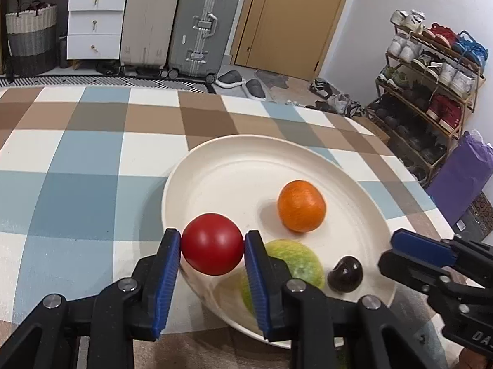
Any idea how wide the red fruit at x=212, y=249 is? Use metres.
0.030
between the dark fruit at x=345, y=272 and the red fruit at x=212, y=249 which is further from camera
dark fruit
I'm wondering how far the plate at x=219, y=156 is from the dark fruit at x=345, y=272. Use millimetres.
142
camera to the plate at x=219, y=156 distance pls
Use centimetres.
22.5
